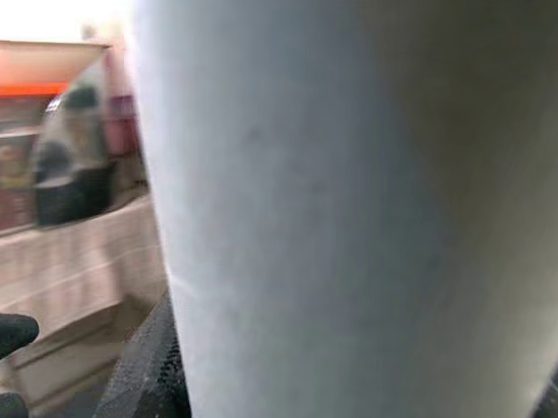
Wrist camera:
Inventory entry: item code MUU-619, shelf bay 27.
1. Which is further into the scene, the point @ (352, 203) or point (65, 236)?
Point (65, 236), by depth.
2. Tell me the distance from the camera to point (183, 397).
Depth: 6.6 cm.
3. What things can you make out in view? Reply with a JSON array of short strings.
["large pale grey smooth surface", "light cloth with faint lines", "clear plastic-looking item with a dark lower part", "orange strip", "dark gripper tips", "black textured material"]
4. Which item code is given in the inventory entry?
MUU-619
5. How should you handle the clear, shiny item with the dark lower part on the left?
Grip it gently and lift it slowly, since it may be thin and easily crushed.
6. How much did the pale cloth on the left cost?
Can't tell from the photo.
